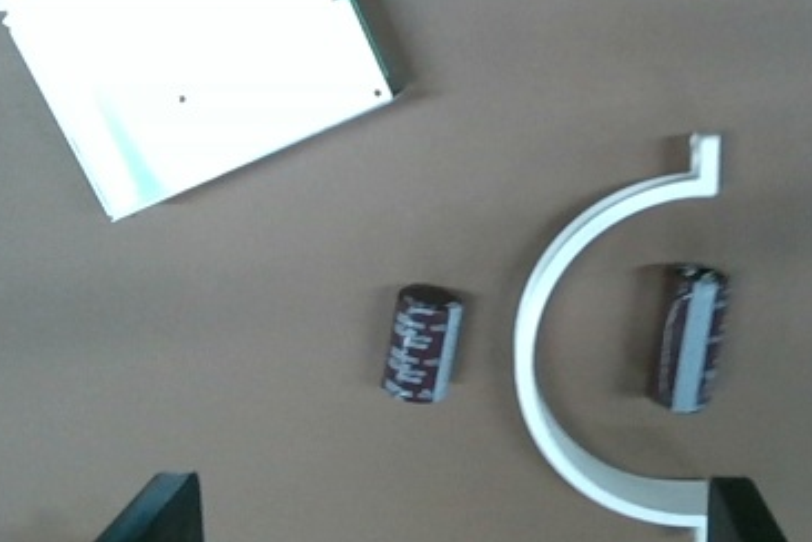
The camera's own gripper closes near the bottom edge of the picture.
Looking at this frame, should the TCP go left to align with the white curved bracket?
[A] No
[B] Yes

[A] No

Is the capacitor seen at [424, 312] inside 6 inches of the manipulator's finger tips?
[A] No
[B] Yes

[A] No

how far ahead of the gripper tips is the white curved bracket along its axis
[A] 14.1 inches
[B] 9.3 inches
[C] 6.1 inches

[B] 9.3 inches

